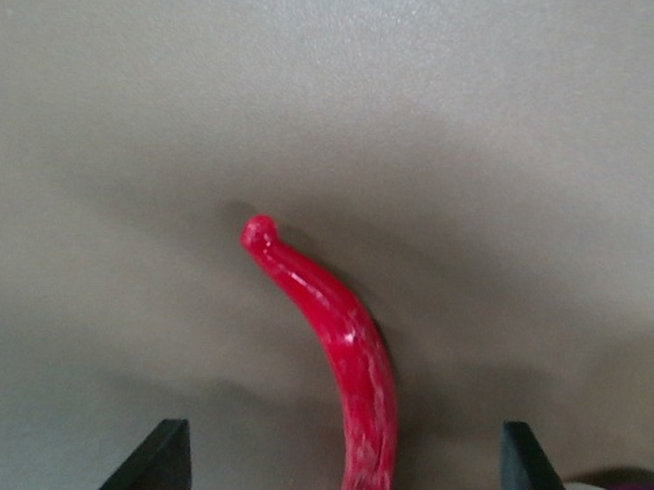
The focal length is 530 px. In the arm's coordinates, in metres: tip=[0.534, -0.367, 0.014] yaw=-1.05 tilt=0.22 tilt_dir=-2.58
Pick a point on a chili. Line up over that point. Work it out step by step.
Chili: pixel (349, 376)
Spot straight below the gripper: (347, 422)
Gap right in the image ≈ 0.001 m
Gap up in the image ≈ 0.016 m
Image right, in the arm's axes = (cos(yaw), sin(yaw)) = (cos(-1.05), sin(-1.05)) = (0.498, -0.867)
Image up, in the arm's axes = (-sin(yaw), cos(yaw)) = (0.867, 0.498)
Move = gap right * image right + gap up * image up = 0.001 * (0.498, -0.867) + 0.016 * (0.867, 0.498) = (0.014, 0.007) m
Target = tip + move = (0.534, -0.367) + (0.014, 0.007) = (0.548, -0.360) m
Distance to move = sqrt(0.014^2 + 0.007^2) = 0.016 m
Already lined up (within 0.02 m)? 0.016 < 0.02, so yes
